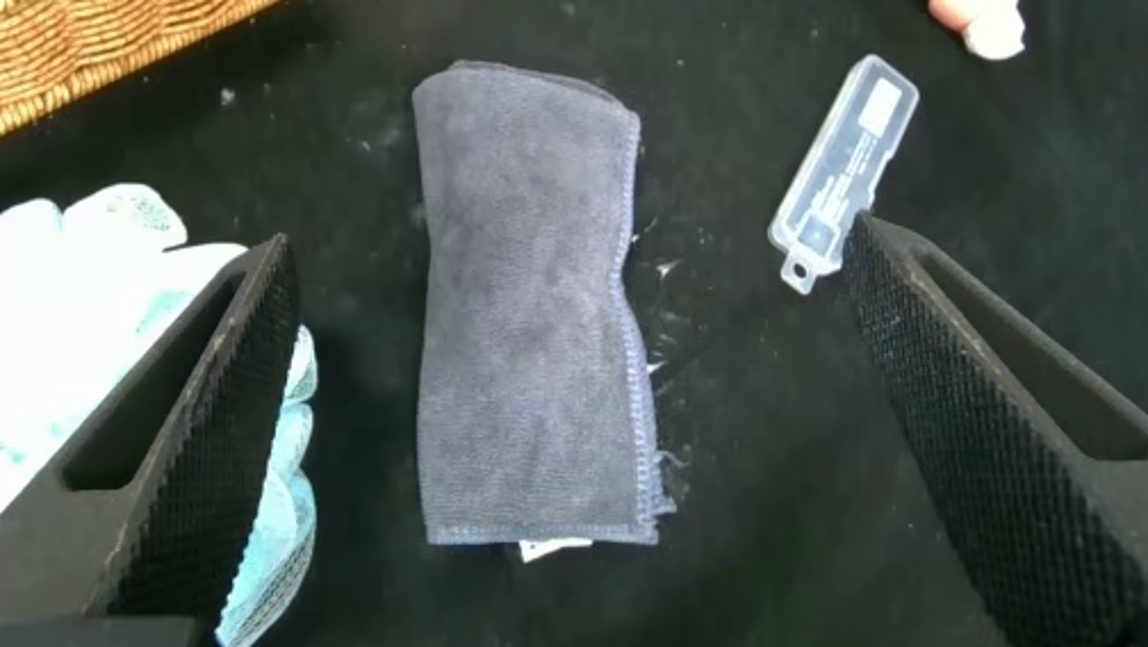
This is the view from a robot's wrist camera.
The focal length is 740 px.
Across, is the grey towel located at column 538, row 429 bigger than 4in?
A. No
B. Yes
A.
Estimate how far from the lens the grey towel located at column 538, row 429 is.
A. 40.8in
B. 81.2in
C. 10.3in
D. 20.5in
C.
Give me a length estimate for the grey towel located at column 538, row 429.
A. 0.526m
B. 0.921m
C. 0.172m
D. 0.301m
C.
